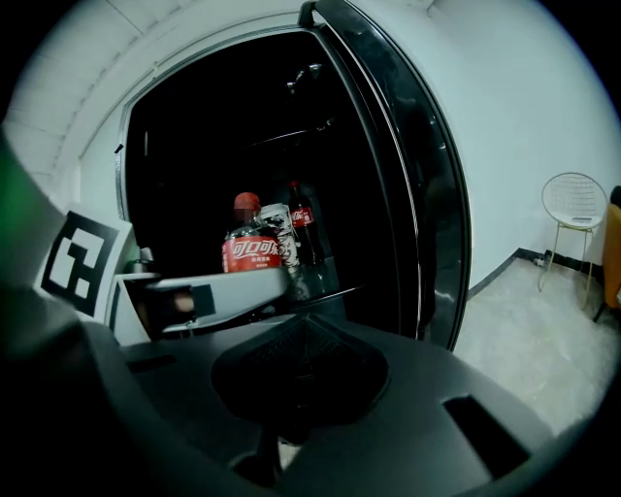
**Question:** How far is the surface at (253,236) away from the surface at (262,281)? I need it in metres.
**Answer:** 0.046 m

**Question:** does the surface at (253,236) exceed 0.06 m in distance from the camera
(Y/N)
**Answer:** Y

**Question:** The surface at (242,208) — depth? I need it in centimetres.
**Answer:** 15.4 cm

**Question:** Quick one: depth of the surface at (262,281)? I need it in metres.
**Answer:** 0.105 m

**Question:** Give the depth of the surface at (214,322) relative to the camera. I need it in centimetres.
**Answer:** 7.6 cm

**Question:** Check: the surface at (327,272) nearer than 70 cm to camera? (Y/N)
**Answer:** Y

